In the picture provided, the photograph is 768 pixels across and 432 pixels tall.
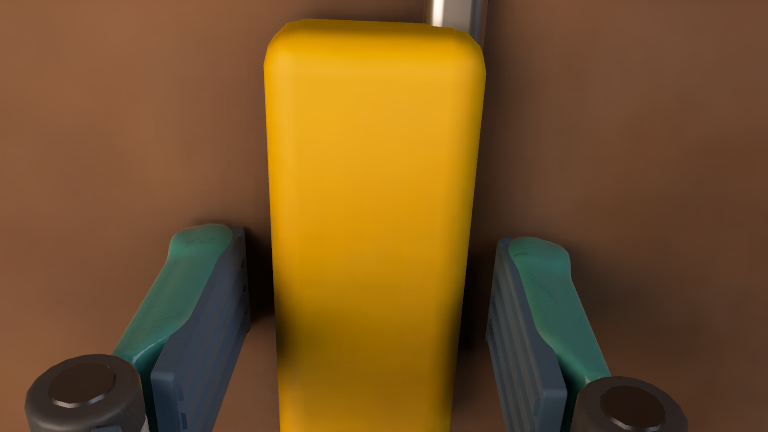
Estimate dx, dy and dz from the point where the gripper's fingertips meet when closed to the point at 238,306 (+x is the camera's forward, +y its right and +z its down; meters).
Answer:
(0.005, -0.025, -0.002)

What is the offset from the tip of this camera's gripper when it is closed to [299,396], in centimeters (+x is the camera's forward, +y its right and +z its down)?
(0.3, -1.3, 1.5)

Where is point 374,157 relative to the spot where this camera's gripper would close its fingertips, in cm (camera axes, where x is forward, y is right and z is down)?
(-2.1, 0.2, -2.9)

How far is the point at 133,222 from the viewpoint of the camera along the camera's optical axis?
14.2 centimetres

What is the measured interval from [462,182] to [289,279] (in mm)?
35

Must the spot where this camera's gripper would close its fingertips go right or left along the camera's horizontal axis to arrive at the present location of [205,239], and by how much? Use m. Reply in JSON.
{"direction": "left", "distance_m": 0.030}

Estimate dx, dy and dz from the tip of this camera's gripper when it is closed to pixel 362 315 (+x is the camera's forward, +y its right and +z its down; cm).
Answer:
(-0.6, -0.1, -0.2)

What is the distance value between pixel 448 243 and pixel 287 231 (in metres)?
0.027

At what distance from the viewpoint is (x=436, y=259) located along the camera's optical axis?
12.3cm

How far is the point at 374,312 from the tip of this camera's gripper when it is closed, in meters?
0.007

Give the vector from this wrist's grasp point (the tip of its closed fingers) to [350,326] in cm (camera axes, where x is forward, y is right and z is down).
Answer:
(-0.5, -0.3, 0.0)

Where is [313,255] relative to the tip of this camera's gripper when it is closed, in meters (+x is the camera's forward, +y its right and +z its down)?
(-0.012, -0.009, -0.013)

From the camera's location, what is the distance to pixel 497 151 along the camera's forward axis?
5.22 inches

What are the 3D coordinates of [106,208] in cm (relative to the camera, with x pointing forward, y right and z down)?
(14.0, -5.4, -0.1)

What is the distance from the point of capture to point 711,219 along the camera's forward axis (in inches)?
5.44

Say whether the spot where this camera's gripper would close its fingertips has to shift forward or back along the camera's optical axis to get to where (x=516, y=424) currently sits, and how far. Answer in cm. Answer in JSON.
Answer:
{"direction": "back", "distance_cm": 1.9}

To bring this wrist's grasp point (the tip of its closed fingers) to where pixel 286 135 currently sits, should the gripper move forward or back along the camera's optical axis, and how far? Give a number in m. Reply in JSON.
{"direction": "back", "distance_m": 0.022}

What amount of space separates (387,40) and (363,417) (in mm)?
73

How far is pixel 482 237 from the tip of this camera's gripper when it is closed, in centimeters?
2.8

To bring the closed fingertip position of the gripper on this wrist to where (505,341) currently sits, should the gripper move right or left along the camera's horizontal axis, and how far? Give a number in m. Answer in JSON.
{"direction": "right", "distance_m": 0.025}
